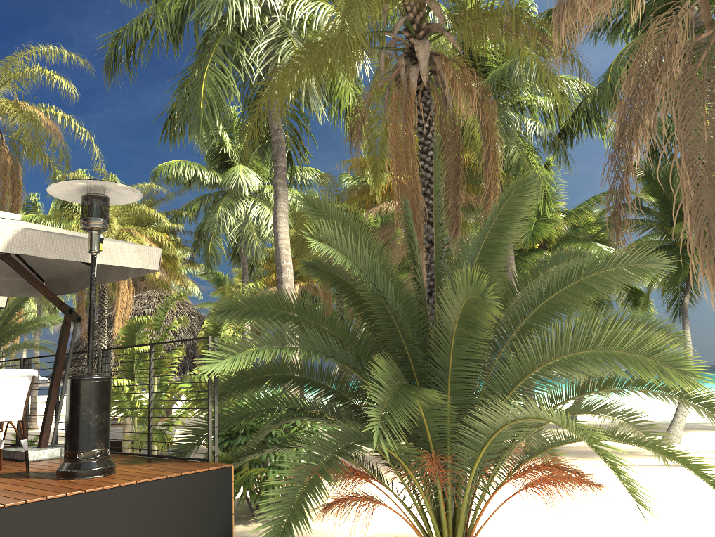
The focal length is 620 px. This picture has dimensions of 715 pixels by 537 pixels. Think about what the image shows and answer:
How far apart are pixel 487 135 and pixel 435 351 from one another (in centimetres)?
371

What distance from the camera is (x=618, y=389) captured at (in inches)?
235

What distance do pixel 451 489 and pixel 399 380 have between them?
77.2 inches

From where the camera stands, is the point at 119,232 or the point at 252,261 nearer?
the point at 119,232

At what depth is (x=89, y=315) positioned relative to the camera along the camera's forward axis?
4733 mm

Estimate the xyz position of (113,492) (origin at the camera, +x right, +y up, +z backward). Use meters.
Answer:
(-1.58, -1.44, -4.05)

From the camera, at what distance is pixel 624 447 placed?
20577mm

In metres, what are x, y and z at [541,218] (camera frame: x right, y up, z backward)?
(7.23, 1.95, -24.49)

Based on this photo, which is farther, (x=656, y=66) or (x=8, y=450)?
(x=656, y=66)

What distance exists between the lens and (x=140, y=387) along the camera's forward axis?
46.2ft

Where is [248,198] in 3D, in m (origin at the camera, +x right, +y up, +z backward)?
(-5.63, 3.63, -32.25)

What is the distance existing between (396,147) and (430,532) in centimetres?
483

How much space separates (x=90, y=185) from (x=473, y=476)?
437 cm

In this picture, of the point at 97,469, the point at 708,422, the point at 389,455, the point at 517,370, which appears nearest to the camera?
the point at 97,469

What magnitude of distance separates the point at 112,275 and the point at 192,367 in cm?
1689

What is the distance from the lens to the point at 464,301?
490 cm

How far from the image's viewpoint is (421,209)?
2032cm

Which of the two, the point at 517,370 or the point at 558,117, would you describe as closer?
the point at 517,370

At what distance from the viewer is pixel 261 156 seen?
17.1 m

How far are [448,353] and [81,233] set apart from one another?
11.6 ft

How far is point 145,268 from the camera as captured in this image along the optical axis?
5.67 m

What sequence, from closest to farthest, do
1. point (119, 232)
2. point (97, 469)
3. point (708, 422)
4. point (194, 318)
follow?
point (97, 469)
point (119, 232)
point (194, 318)
point (708, 422)

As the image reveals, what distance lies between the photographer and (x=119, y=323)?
20873 millimetres
